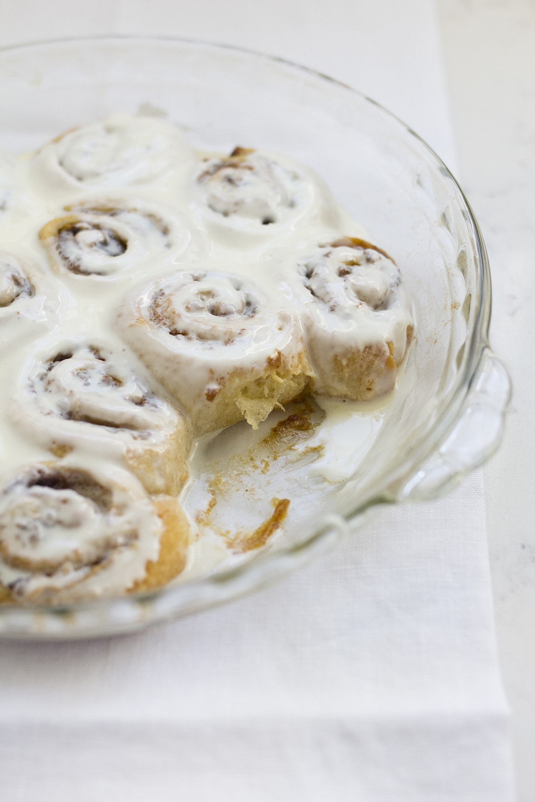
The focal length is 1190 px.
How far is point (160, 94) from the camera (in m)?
0.61
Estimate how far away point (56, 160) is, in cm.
54.1
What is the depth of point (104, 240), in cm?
50.1
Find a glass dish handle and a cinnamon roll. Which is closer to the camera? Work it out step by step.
Glass dish handle: at (467, 435), depth ≈ 41.2 cm
Cinnamon roll: at (217, 346), depth ≈ 45.9 cm
Depths: 41.2 < 45.9
Closer to the camera: glass dish handle
